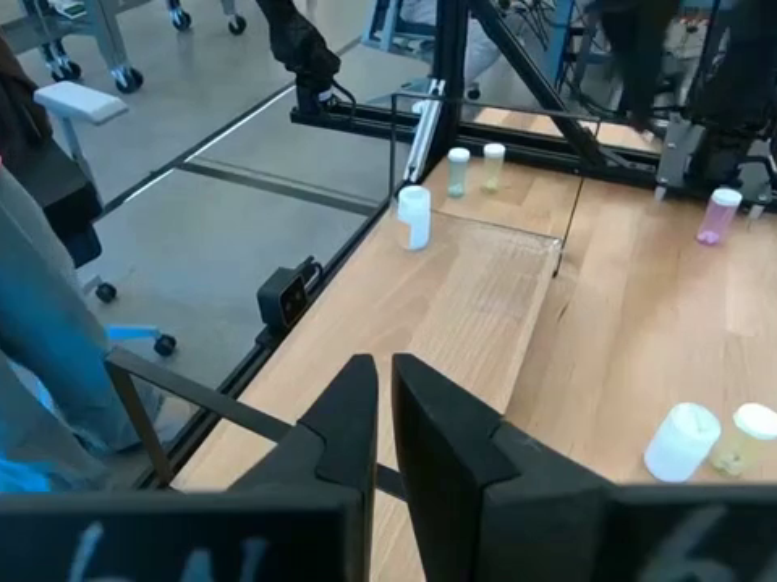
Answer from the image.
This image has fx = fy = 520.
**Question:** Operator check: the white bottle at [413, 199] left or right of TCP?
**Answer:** right

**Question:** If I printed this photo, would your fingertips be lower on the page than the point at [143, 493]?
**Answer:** no

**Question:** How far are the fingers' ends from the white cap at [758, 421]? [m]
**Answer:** approx. 0.389 m

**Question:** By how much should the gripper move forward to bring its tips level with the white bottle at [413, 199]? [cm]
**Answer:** approx. 43.0 cm

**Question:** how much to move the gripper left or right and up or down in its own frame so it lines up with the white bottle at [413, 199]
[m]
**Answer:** 0.062 m to the right; 0.046 m down

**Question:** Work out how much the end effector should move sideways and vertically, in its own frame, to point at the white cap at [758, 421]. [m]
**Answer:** 0.284 m to the right; 0.160 m down

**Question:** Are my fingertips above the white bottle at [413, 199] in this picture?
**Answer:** no

